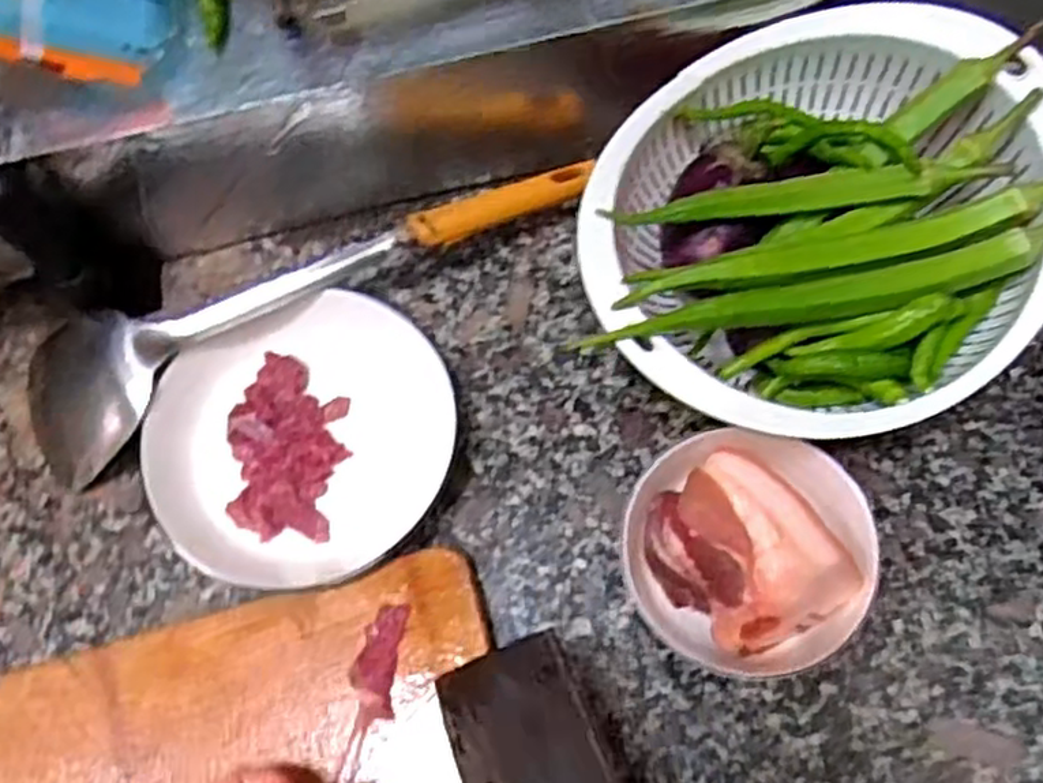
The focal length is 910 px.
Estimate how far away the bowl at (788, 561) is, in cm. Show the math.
Edges: (621, 553), (879, 553)
Actual size ≈ 13.5 cm
Size in pixels = 879 − 621 = 258 px
Depth = focal length × actual size / size in pixels = 910 × 13.5 / 258 = 47.6 cm
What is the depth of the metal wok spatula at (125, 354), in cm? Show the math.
Edges: (55, 478), (595, 162)
Actual size ≈ 38.7 cm
Size in pixels = √((595 − 55)² + (478 − 162)²) = 626 px
Depth = focal length × actual size / size in pixels = 910 × 38.7 / 626 = 56.3 cm
